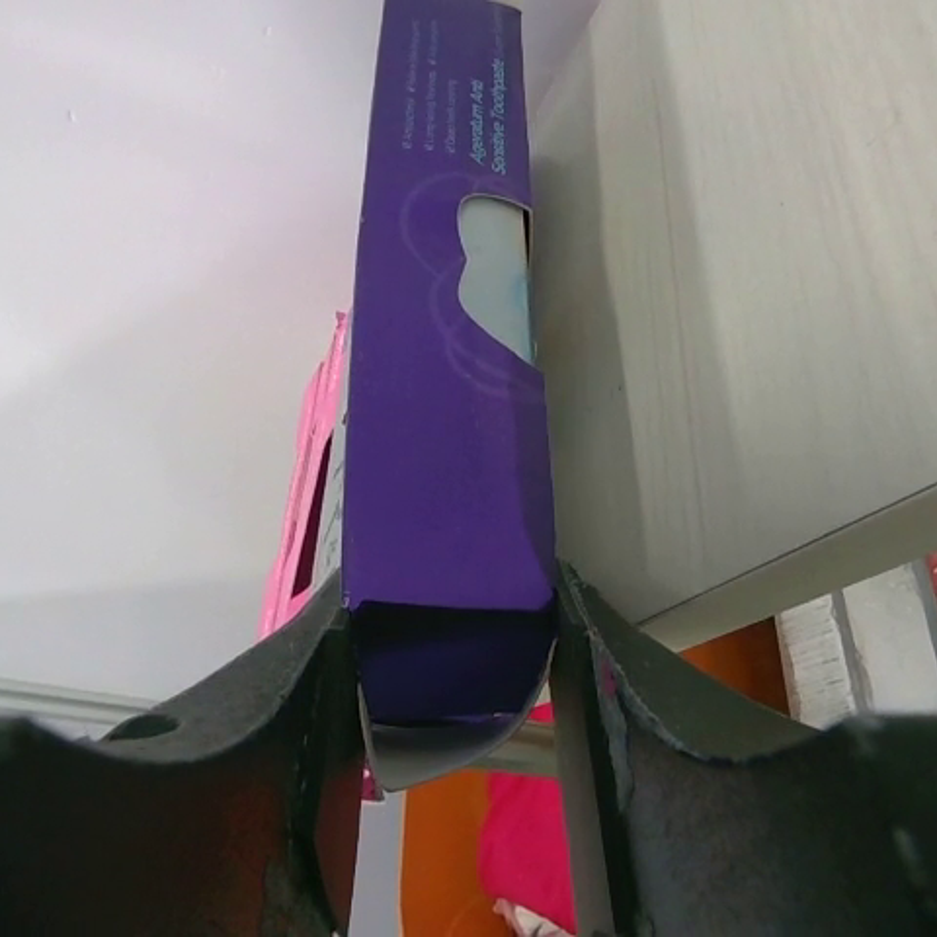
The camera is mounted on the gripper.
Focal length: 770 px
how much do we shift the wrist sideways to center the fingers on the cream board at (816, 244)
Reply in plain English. The side offset from the fingertips to the cream board at (816, 244) works out to 0.055 meters to the right.
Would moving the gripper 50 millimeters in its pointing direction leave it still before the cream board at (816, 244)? No
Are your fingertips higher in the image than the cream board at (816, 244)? No.
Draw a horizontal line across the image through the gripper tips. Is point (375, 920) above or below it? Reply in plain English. In the image, point (375, 920) is below the gripper tips.
